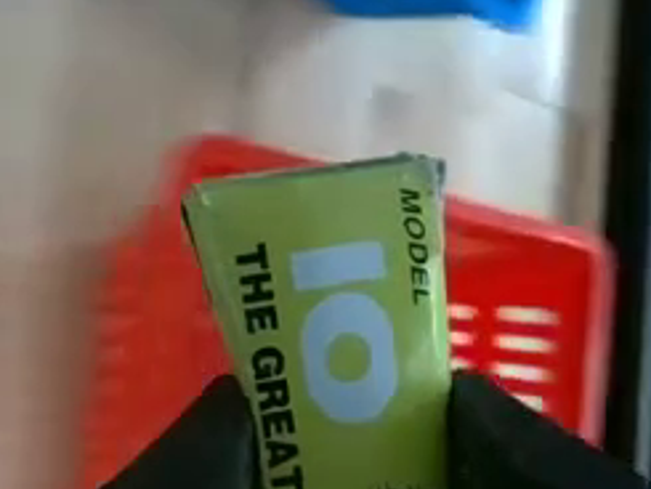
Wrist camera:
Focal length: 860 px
Identify the one closer to the camera: the point at [328, 346] or the point at [535, 288].

point at [328, 346]

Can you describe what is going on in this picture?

A dark gripper is holding a printed box up close to the camera. Behind it is a plastic basket with slots in its side, resting on a pale surface. The background is blurry, with something blue at the top edge and a dark strip along the right.

Could you estimate how far the point at [261, 439] is from the camera, in m? Digits only.

0.09

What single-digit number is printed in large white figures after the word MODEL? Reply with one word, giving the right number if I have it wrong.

Ten

Distance from the point at [237, 192] to the yellow-green box located at [320, 344], in m? Digits only.

0.02

What is the depth value of the red basket located at [527, 362], in m? Digits only.

0.21

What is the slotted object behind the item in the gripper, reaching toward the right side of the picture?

It is a red plastic basket.

